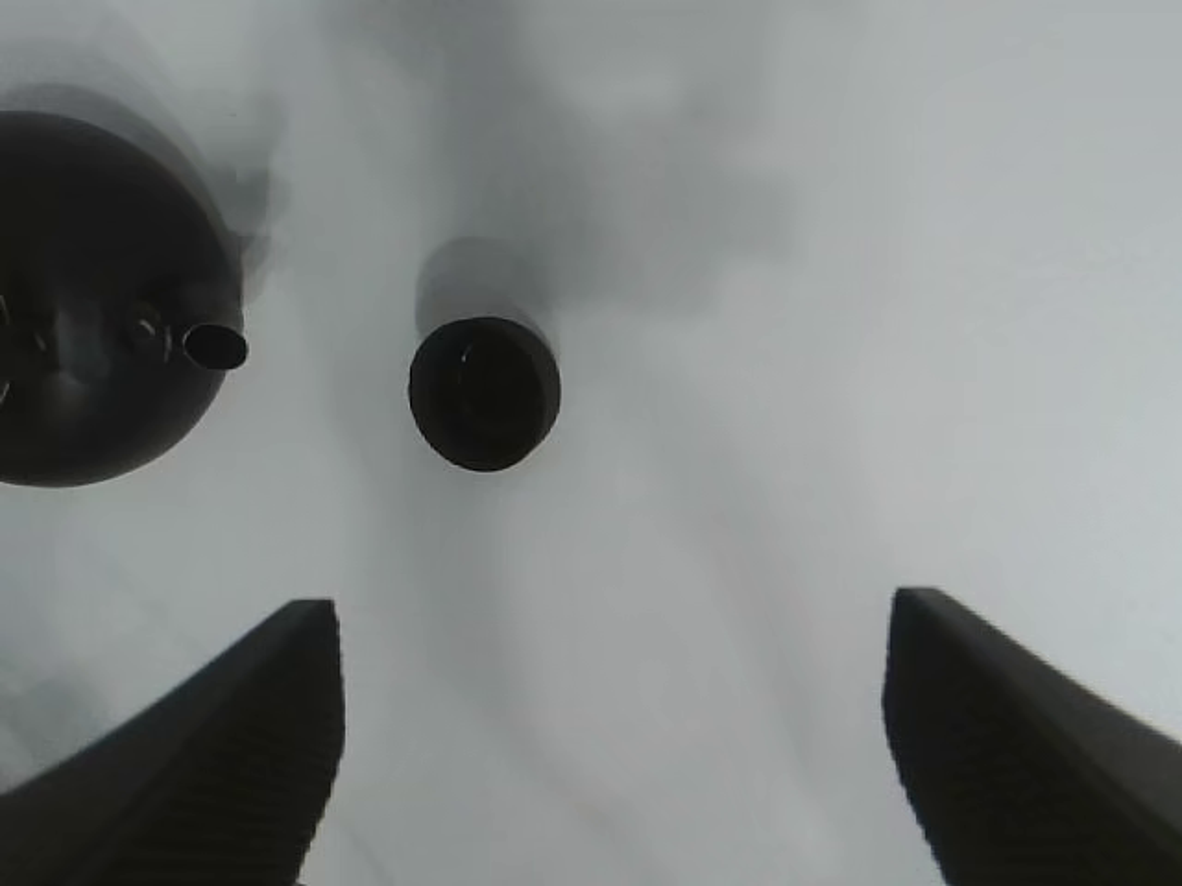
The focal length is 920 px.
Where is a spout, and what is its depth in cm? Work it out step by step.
Position in the image: (215, 346)
Edges: (215, 323), (215, 370)
Span in the image = 370 − 323 = 47 px
Physical span ≈ 1.4 cm
Depth = focal length × physical span / span in the image = 920 × 1.4 / 47 = 27.4 cm
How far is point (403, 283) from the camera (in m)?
0.325
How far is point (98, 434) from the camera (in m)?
0.284
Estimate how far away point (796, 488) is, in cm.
29.6
